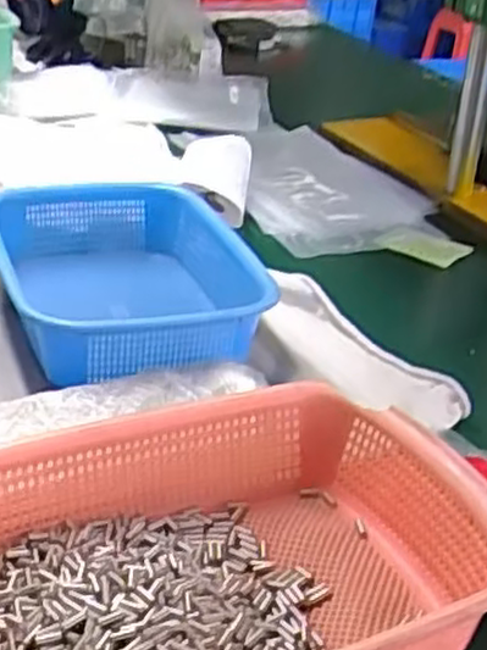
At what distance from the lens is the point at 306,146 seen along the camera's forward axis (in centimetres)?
127.8

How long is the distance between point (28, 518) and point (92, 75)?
3.253 ft

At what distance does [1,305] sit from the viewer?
777mm

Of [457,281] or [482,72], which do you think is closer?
[457,281]

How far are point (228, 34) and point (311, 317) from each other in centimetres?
117.6

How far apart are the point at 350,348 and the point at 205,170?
1.175 feet

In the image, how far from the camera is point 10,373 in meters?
0.703

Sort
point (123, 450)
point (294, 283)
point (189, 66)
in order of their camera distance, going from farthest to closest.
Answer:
point (189, 66), point (294, 283), point (123, 450)

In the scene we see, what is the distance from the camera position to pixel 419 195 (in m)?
1.122

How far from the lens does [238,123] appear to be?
1.285 meters

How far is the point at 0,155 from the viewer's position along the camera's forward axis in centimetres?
117.5

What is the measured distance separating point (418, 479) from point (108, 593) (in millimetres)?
199

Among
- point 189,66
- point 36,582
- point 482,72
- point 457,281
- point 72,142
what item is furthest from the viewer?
point 189,66

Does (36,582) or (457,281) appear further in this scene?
(457,281)

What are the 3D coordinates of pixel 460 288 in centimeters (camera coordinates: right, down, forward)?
(23.2, -3.7, 95.7)

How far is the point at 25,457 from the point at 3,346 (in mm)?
254

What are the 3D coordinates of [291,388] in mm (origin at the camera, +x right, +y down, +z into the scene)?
(31, 42, 567)

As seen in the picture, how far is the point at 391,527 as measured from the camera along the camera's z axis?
1.765 ft

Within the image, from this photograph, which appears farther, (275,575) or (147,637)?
(275,575)

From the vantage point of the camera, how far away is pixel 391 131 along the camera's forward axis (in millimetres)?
1290

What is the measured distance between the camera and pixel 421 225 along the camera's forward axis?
1069 mm

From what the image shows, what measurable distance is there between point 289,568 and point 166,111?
3.047 ft

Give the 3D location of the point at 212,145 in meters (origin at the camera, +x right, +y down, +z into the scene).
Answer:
(-0.038, -0.215, 1.113)
